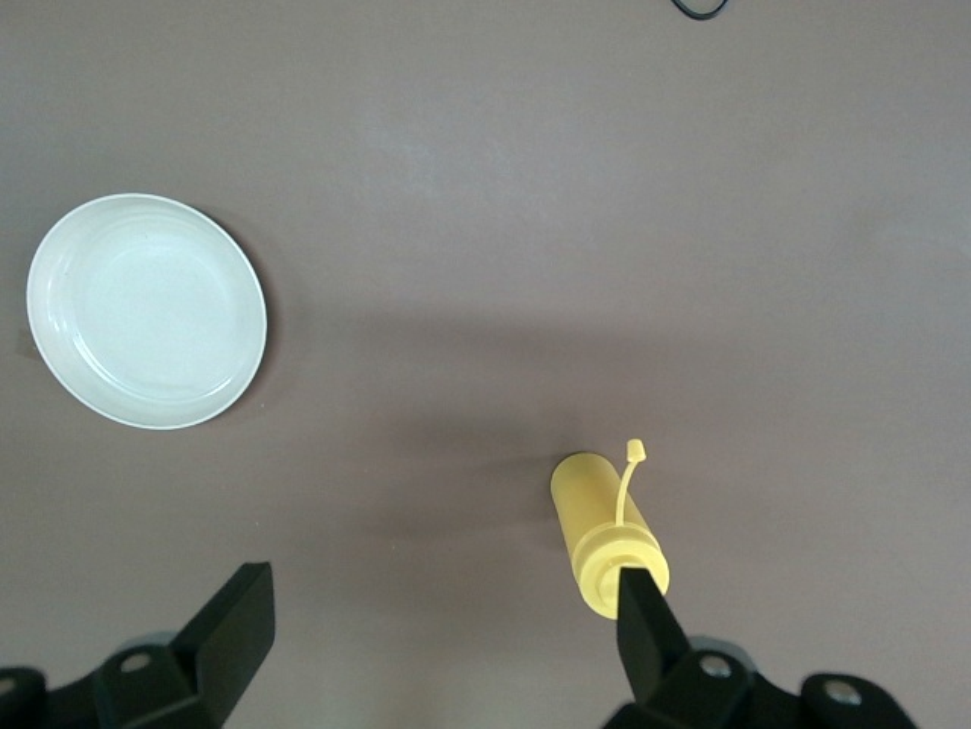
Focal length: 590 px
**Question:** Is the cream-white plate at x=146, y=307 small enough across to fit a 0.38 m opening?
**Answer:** Yes

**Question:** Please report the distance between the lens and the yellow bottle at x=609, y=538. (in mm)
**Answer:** 387

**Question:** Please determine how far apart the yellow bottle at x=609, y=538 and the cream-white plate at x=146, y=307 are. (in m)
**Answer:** 0.429

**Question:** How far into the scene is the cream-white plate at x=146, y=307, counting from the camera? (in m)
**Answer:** 0.508

